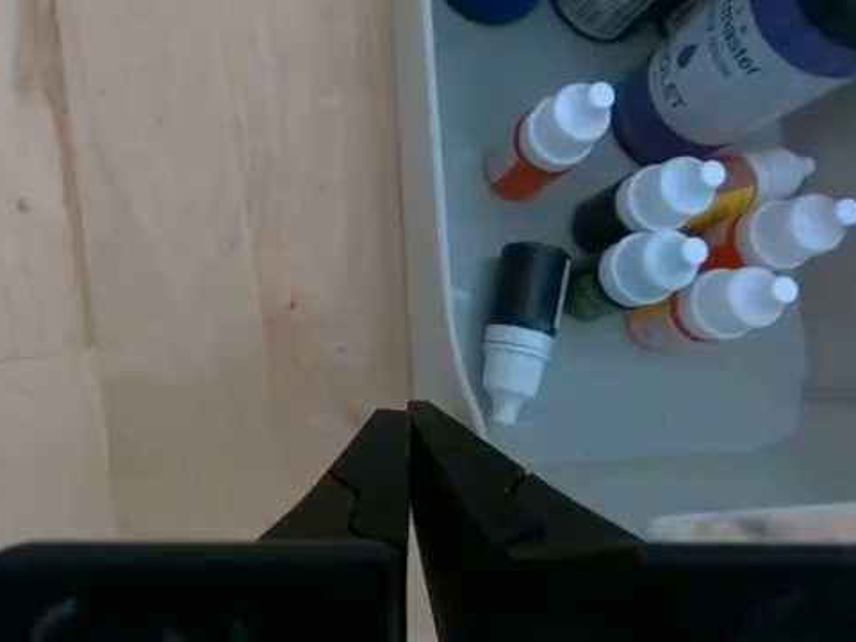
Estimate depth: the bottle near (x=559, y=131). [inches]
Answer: 5.9 in, roughly.
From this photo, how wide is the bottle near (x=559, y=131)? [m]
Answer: Maybe 0.019 m.
